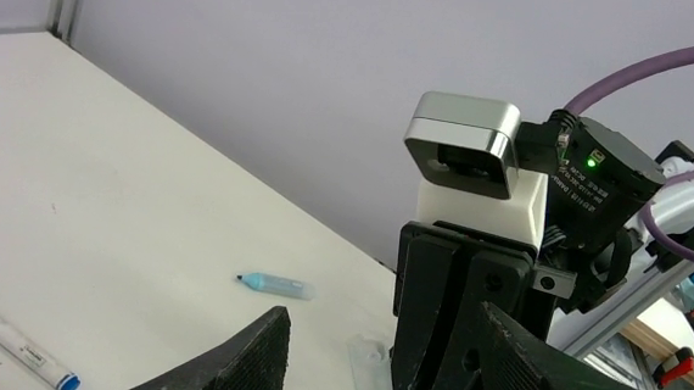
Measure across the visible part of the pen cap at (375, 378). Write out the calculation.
True size ≈ 1.1 cm
Edge pixels: (355, 382), (389, 376)
Size in the image = √((389 − 355)² + (382 − 376)²) = 35 px
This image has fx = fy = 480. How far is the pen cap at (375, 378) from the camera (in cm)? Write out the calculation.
Depth = focal length × true size / size in the image = 480 × 1.1 / 35 = 15.1 cm
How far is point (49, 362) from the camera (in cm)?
37.8
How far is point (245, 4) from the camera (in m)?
0.701
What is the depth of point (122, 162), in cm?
61.1
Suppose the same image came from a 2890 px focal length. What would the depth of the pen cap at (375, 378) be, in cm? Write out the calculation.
Depth = focal length × true size / size in the image = 2890 × 1.1 / 35 = 90.8 cm
